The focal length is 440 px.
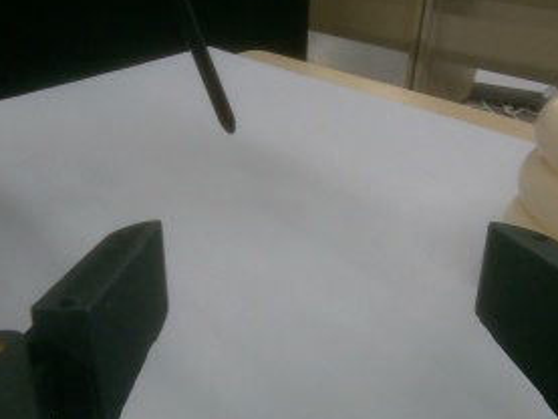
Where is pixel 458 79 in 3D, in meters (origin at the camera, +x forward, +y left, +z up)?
(1.853, -0.760, 0.551)

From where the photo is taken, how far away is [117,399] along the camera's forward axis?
71 mm

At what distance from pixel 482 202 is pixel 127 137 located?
12.68 inches

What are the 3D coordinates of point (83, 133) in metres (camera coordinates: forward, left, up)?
(0.436, 0.194, 0.075)

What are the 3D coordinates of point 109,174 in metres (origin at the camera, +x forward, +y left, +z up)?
(0.370, 0.143, 0.030)

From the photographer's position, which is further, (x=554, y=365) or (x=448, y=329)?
(x=448, y=329)

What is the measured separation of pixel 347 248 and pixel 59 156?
27.8 cm

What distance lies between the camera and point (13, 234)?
30.6 cm

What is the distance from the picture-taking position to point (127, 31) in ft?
2.773

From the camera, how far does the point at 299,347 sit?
22.4 cm

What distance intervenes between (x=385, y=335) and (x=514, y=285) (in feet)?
0.493

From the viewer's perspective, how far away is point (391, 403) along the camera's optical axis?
19.8 centimetres

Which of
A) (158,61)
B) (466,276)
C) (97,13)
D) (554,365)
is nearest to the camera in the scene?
(554,365)

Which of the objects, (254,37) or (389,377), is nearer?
(389,377)

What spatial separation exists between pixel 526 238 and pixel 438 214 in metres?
0.236

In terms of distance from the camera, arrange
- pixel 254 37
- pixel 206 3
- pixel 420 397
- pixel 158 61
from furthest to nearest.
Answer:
1. pixel 254 37
2. pixel 206 3
3. pixel 158 61
4. pixel 420 397

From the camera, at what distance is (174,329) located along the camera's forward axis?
0.236 meters

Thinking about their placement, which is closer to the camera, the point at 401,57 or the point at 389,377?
the point at 389,377

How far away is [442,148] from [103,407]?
0.387m

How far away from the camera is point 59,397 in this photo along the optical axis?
65 millimetres

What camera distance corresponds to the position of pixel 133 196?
0.343 meters

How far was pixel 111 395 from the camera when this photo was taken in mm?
69

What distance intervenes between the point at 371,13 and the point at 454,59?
1.296ft
